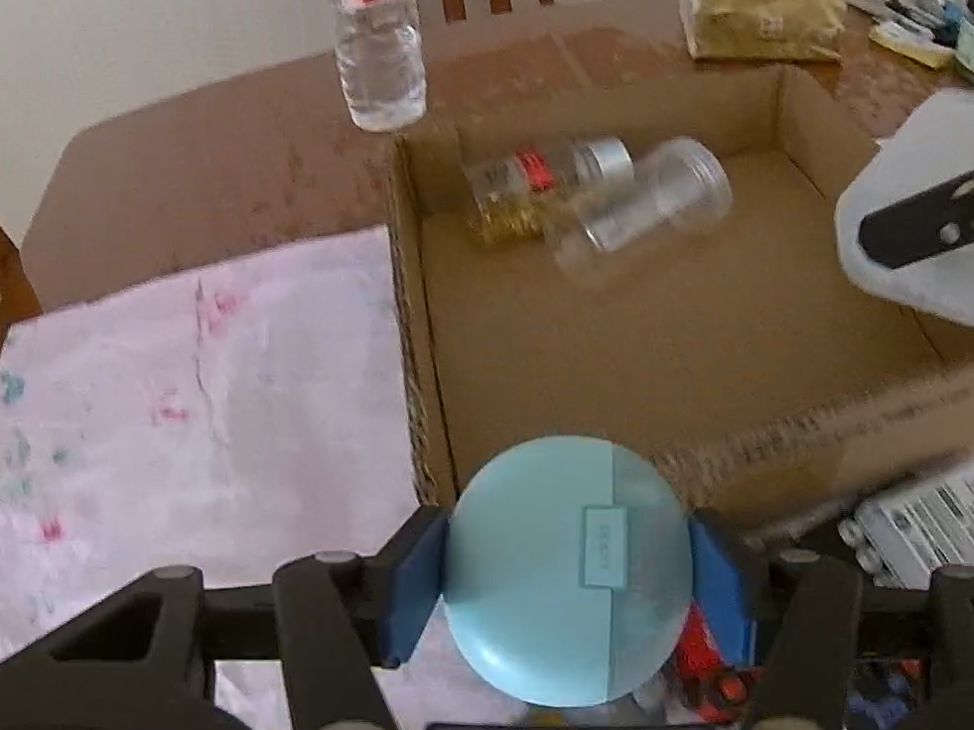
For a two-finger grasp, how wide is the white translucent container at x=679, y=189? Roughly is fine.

42mm.

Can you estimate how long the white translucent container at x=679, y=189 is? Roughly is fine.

99mm.

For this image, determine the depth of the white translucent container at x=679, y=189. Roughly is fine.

374mm.

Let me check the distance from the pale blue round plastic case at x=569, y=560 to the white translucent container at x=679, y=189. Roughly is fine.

275mm.

